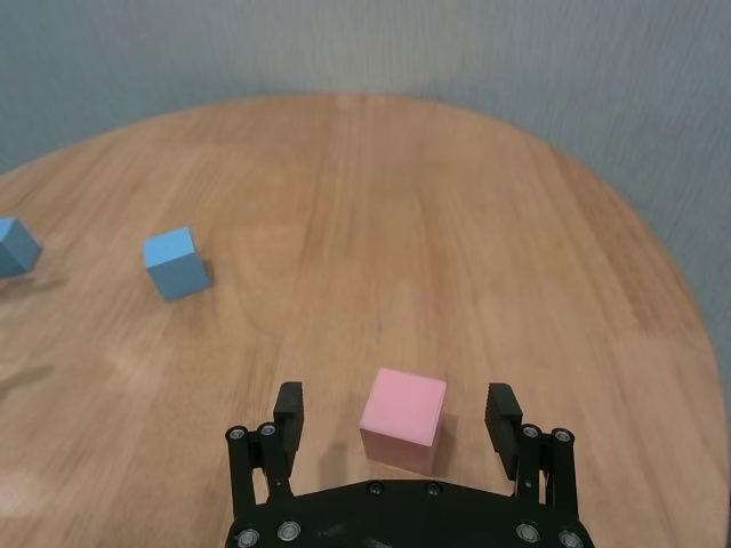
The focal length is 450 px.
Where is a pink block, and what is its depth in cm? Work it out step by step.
Position in the image: (402, 416)
Edges: (392, 465), (411, 374)
Size in the image = sqrt((411 - 392)^2 + (465 - 374)^2) = 93 px
Physical size: about 4.1 cm
Distance from the camera = focal length * physical size / size in the image = 450 * 4.1 / 93 = 19.8 cm
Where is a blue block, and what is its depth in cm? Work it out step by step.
Position in the image: (18, 248)
Edges: (20, 223), (20, 273)
Size in the image = 273 - 223 = 50 px
Physical size: about 3.7 cm
Distance from the camera = focal length * physical size / size in the image = 450 * 3.7 / 50 = 33.3 cm
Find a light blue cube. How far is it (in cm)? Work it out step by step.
Position in the image: (174, 263)
Edges: (162, 234), (186, 294)
Size in the image = sqrt((186 - 162)^2 + (294 - 234)^2) = 65 px
Physical size: about 4.2 cm
Distance from the camera = focal length * physical size / size in the image = 450 * 4.2 / 65 = 29.1 cm
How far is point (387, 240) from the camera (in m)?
0.312
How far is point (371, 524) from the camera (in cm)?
10.4
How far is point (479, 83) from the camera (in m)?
0.454
